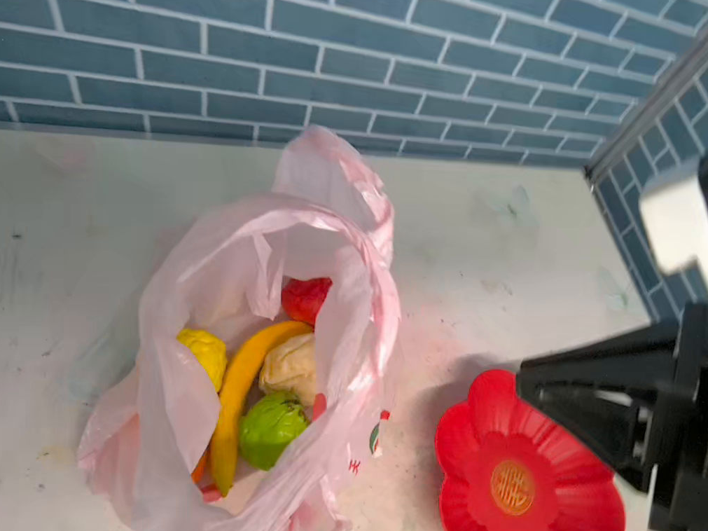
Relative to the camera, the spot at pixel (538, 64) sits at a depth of 70.4 cm.
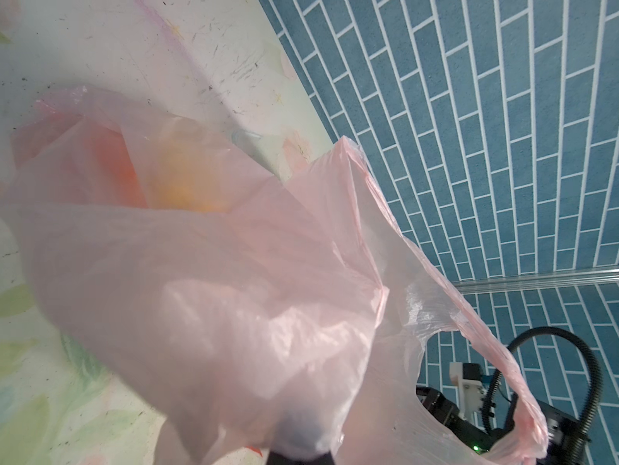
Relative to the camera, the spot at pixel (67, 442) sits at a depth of 16.9 cm.
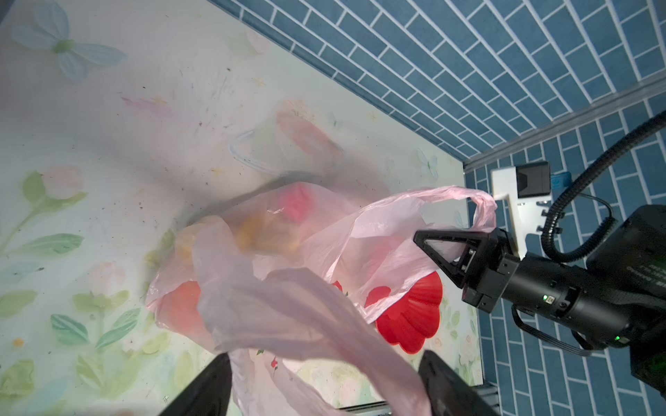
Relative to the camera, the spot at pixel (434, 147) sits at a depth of 81.8 cm.
